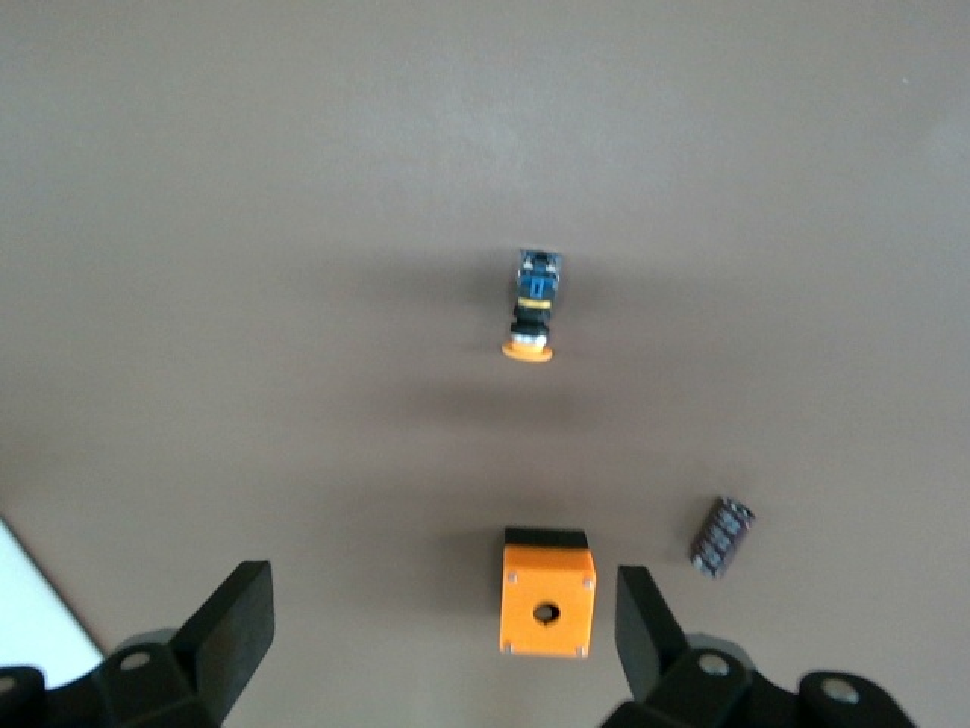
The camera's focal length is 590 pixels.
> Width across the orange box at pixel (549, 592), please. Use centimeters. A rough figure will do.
roughly 7 cm
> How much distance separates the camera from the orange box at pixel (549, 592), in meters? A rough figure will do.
roughly 0.46 m
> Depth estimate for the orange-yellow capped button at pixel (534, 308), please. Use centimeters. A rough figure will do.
roughly 42 cm
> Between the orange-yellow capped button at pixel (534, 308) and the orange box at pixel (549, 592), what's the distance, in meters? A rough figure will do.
roughly 0.22 m
